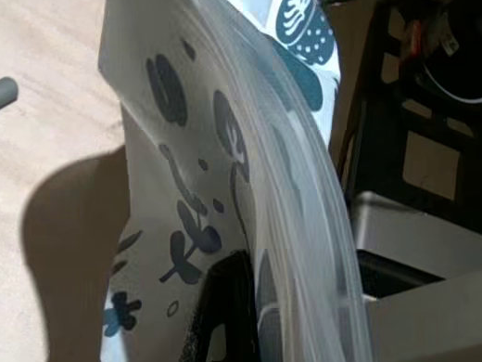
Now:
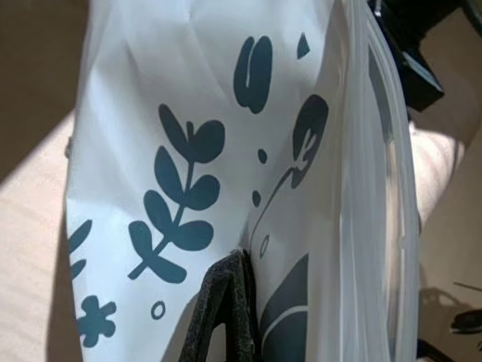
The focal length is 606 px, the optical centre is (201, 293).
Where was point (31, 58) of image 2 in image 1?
out of view
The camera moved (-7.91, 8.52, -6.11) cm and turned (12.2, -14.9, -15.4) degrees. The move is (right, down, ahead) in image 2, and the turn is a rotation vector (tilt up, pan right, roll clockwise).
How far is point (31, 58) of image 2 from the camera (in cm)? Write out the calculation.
Same point in image 1: out of view, so can't triangulate
Depth ≈ 34.1 cm
